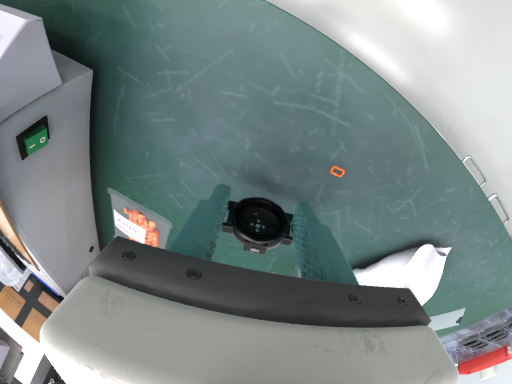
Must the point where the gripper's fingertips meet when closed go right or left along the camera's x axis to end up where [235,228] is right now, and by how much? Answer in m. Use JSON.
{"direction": "left", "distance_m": 0.018}

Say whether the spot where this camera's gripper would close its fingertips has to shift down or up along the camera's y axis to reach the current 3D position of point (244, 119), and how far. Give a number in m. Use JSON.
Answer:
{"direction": "up", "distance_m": 0.067}

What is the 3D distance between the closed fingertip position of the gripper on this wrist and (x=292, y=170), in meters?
0.04

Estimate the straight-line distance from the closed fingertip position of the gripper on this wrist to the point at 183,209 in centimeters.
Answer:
12.0

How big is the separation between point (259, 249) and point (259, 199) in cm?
4.3

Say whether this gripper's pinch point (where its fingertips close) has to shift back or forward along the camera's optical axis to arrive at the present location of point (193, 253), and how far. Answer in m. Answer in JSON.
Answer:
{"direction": "back", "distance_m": 0.094}

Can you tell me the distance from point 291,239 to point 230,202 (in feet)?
0.17

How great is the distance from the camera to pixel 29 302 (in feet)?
1.48

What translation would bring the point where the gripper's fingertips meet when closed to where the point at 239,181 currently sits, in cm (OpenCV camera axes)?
(-1.9, -2.2, 3.5)

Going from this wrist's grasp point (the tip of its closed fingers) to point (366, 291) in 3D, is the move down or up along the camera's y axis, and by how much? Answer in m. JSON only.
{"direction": "down", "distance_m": 0.022}

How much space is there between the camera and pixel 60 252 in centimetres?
24.3

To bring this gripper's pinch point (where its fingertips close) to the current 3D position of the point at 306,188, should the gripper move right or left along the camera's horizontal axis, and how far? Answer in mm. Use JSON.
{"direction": "right", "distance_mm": 39}

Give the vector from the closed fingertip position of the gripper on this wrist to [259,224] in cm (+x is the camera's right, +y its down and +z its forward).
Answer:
(-0.2, 1.3, -0.1)

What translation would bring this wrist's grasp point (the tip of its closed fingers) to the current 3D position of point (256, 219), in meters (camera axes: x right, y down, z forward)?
(-0.004, 0.009, 0.002)

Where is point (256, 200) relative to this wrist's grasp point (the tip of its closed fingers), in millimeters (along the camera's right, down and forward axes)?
(-4, -5, 5)

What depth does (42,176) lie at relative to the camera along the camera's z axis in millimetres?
157

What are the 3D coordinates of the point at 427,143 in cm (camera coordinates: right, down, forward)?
(12.9, -3.6, 14.9)

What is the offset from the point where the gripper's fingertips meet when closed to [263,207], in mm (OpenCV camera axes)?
(2, 0, 9)

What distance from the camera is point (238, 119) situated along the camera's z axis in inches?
7.05

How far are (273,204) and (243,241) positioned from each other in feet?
0.14
